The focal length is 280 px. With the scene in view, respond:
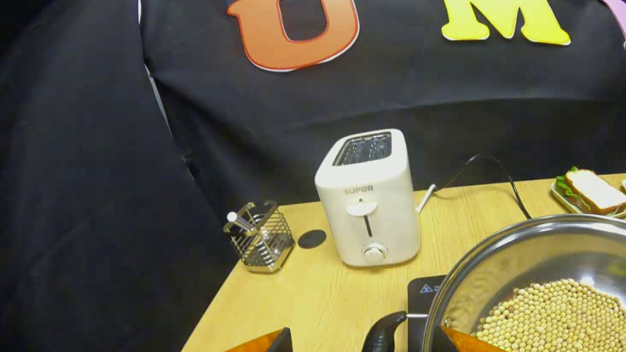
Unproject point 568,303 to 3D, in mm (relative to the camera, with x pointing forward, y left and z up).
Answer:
(132, -220, -119)

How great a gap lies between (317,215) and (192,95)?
45.5cm

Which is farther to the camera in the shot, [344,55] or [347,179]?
[344,55]

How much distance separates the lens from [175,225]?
23.93 inches

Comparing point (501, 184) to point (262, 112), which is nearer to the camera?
point (501, 184)

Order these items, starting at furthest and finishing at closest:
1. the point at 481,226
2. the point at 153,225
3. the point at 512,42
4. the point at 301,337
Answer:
1. the point at 153,225
2. the point at 512,42
3. the point at 481,226
4. the point at 301,337

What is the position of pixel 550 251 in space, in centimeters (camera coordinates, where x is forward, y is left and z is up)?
(16.5, -20.9, -6.9)

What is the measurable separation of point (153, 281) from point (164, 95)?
520mm

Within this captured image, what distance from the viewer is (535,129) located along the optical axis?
45.4 centimetres

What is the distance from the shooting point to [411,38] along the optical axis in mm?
473

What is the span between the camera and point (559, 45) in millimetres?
362

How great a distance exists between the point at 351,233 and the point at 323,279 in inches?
3.56

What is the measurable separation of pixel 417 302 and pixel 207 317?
0.953 ft

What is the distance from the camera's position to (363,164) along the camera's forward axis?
31.4 cm

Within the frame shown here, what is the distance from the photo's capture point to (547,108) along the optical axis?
1.405ft

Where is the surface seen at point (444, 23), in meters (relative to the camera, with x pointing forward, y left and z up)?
(0.441, -0.244, 0.381)

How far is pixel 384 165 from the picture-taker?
299 millimetres

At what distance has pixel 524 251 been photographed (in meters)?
0.171

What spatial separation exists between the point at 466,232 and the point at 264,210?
31.3 centimetres

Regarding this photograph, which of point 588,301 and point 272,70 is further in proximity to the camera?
point 272,70

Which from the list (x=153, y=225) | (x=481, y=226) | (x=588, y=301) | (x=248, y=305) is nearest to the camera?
(x=588, y=301)

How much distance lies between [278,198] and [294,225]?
0.186 meters

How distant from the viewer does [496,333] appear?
5.76 inches
